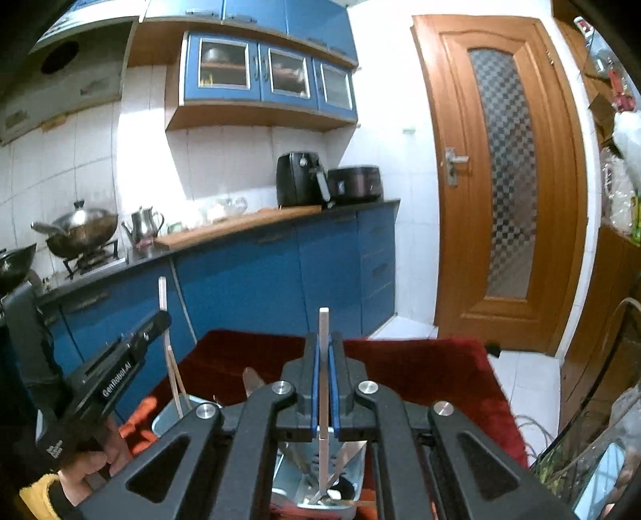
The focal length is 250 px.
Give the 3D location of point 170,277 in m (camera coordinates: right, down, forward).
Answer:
(-0.427, -0.001, 0.605)

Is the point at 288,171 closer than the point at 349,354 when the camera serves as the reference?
No

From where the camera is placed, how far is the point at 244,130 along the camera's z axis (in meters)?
1.143

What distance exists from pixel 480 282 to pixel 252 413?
1.273 m

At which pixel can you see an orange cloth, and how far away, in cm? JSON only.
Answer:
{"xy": [138, 416], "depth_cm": 28.3}

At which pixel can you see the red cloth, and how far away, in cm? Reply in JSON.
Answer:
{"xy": [421, 384], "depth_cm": 32.3}

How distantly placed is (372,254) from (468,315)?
627mm

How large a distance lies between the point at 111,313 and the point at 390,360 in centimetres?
69.4

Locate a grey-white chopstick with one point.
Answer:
(323,360)

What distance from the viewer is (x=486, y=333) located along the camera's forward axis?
3.585 ft

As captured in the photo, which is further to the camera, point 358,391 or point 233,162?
point 233,162

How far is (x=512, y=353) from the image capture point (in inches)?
40.27

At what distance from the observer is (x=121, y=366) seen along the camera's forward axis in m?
0.113

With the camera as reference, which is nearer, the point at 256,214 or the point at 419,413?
the point at 419,413

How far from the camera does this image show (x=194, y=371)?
1.306 ft

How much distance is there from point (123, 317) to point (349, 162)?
1.522 m

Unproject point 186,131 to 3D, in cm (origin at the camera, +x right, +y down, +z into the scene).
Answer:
(-66.5, -72.2, 91.9)

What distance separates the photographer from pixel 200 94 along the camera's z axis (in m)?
0.673

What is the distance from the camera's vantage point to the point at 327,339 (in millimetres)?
112

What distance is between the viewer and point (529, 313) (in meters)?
0.930

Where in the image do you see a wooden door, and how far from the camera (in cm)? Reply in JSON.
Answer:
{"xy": [500, 180], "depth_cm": 83.6}
